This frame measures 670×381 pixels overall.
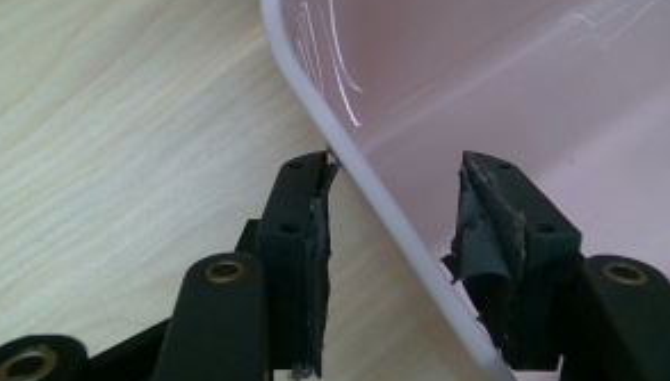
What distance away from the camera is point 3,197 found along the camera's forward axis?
201 millimetres

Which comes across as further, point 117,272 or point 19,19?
point 19,19

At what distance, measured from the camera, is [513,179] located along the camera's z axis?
9.4 cm

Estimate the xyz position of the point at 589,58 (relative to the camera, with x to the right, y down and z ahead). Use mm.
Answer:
(103, -53, 193)

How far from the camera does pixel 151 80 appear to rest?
0.206 m

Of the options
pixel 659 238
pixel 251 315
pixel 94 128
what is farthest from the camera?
pixel 94 128

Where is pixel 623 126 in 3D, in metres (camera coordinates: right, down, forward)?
(0.113, -0.025, 0.188)

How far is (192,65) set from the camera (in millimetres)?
207

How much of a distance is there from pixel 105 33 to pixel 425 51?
0.445 ft

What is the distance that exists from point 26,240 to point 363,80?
0.146 meters

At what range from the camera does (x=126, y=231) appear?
195 millimetres

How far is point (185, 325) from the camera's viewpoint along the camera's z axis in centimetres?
6.3

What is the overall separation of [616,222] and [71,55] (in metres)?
0.230

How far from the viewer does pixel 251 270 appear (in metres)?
0.073

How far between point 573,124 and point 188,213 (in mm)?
154

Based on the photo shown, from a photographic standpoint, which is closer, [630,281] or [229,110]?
[630,281]

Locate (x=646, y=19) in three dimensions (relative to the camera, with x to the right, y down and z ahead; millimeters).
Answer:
(128, -70, 194)

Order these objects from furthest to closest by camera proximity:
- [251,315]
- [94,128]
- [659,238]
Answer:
[94,128], [659,238], [251,315]

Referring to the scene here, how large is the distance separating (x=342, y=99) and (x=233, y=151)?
48 mm

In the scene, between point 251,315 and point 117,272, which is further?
point 117,272

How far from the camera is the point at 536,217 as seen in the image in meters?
0.079

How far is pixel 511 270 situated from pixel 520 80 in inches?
5.30

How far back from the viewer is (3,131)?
0.206m
